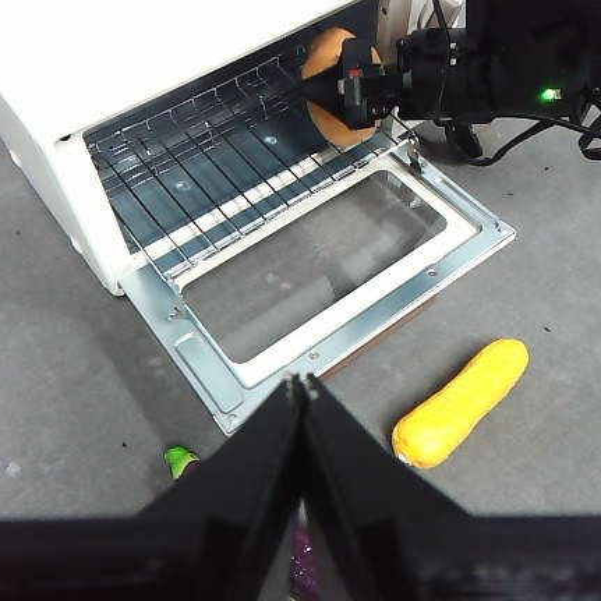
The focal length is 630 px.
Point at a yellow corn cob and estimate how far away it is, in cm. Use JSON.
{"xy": [427, 434], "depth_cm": 43.9}
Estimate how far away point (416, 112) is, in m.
0.488
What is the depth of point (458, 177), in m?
0.637
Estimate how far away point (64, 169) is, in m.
0.393
